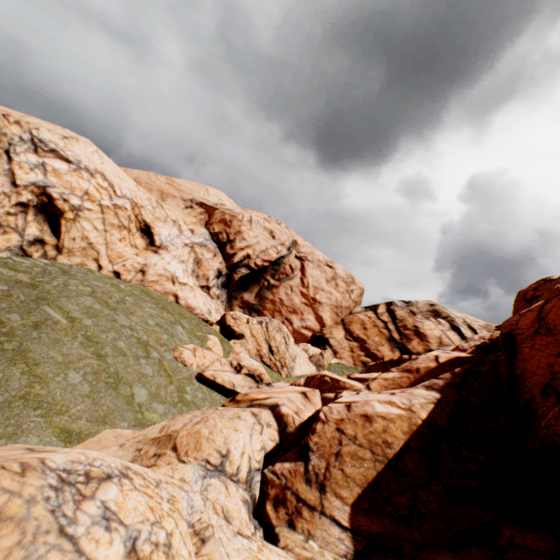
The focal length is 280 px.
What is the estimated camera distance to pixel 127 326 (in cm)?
1845

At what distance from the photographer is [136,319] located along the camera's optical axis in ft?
65.0

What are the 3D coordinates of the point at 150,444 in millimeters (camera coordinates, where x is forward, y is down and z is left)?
(10586, 6236, 4879)

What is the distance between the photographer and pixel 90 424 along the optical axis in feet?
38.3

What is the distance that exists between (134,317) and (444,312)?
4261cm

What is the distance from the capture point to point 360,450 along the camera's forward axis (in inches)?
441

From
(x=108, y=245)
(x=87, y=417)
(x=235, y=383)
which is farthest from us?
(x=108, y=245)

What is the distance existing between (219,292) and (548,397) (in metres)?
31.8

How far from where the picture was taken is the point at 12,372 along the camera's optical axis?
1169cm

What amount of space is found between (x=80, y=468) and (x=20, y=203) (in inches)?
973

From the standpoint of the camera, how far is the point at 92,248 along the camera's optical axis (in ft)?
83.1

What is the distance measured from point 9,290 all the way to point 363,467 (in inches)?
822

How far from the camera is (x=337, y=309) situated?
4384 cm

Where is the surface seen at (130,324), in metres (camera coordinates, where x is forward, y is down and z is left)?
(18.95, 2.99, 10.10)

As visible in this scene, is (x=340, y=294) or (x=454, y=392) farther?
(x=340, y=294)

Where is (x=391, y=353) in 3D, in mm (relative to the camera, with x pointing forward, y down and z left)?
(36375, 9492, -14493)

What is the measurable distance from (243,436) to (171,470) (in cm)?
324

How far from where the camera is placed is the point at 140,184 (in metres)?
43.3

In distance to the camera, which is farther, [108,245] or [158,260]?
[158,260]

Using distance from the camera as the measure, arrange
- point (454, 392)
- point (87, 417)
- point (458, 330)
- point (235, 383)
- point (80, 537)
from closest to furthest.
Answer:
point (80, 537)
point (87, 417)
point (454, 392)
point (235, 383)
point (458, 330)

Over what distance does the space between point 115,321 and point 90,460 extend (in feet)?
50.1

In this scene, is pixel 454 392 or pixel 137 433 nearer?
pixel 137 433

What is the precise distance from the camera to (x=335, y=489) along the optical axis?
33.8ft
